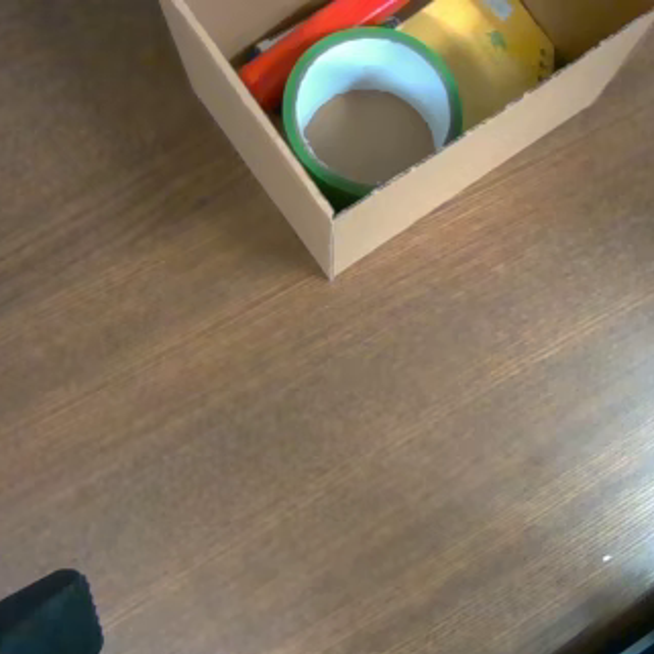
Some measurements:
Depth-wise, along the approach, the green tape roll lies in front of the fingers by 315 mm.
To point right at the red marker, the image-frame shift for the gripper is up.
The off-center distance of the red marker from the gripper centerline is 75 mm left.
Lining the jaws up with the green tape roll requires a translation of 27 mm left and 65 mm up.
